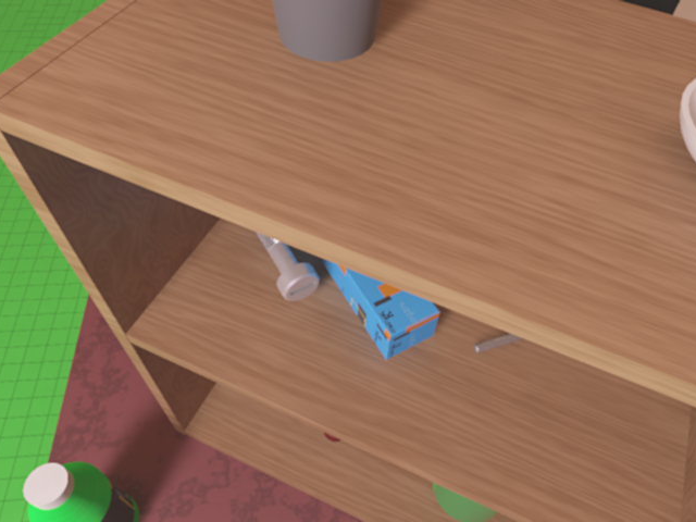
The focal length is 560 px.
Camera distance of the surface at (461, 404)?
38.9 centimeters, roughly.
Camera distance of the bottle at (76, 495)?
44.2 centimeters, roughly.
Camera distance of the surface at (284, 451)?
56.9 centimeters, roughly.
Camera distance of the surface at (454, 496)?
48.9 centimeters, roughly.
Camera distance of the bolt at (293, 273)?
41.5 centimeters, roughly.
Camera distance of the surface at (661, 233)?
22.0 centimeters, roughly.
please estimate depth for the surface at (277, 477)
Looks like 56.0 centimeters.
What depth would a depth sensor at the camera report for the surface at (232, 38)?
The surface at (232, 38) sits about 29.0 centimeters away.
